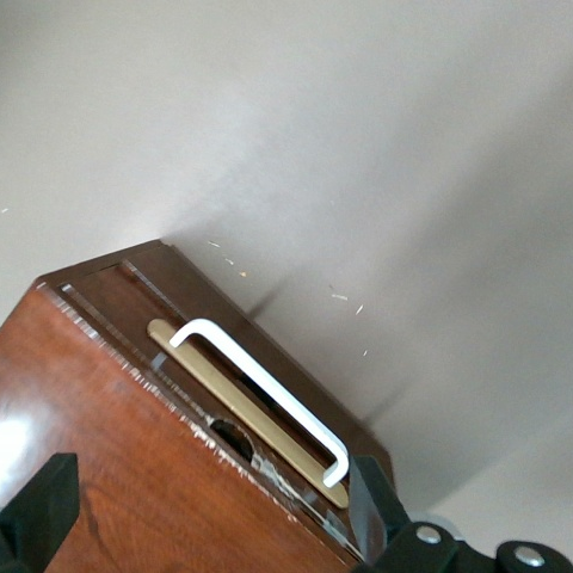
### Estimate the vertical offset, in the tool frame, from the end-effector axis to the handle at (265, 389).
Shift 2.4 centimeters down.

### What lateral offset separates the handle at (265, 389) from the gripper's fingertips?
I'd say 2.5 centimeters right.

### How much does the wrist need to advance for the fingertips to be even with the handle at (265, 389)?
It's 17.2 centimeters.

